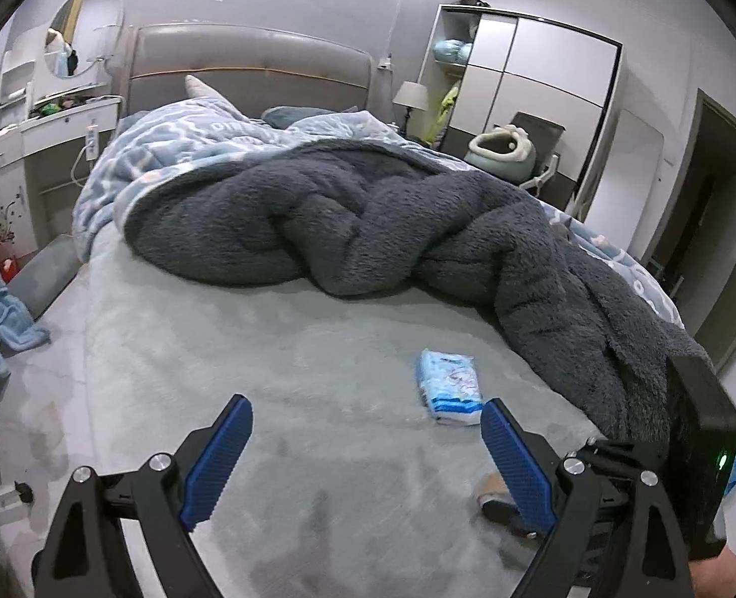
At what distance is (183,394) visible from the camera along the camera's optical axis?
20.2 cm

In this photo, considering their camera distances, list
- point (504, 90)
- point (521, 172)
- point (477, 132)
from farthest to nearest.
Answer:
point (477, 132) > point (504, 90) > point (521, 172)

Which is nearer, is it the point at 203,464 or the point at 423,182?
the point at 203,464

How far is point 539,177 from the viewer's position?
1.516 meters

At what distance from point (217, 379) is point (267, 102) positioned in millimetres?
1637

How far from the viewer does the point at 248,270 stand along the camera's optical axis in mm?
309

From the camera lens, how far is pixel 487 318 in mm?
384

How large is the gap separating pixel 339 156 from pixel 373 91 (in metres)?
1.864

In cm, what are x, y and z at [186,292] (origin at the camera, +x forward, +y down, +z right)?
(29.6, -0.9, -19.8)

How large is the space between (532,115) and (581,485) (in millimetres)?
2233

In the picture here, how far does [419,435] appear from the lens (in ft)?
0.728

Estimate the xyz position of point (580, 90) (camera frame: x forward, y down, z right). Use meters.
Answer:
(1.280, -1.360, 1.356)

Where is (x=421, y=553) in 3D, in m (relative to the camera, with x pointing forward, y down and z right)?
(0.144, 0.160, 0.035)

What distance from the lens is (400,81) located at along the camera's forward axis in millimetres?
1949

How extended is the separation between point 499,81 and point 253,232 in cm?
230.8

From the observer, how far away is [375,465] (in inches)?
7.65

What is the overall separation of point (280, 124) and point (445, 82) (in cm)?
175.5

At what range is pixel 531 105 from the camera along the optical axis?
61.61 inches

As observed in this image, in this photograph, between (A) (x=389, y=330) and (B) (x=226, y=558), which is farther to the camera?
(A) (x=389, y=330)

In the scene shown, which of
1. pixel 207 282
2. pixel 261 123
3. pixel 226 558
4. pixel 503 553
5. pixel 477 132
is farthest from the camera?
pixel 477 132

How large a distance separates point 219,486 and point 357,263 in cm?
28.3

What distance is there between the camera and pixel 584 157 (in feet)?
4.736

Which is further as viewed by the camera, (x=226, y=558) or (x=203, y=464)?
(x=226, y=558)
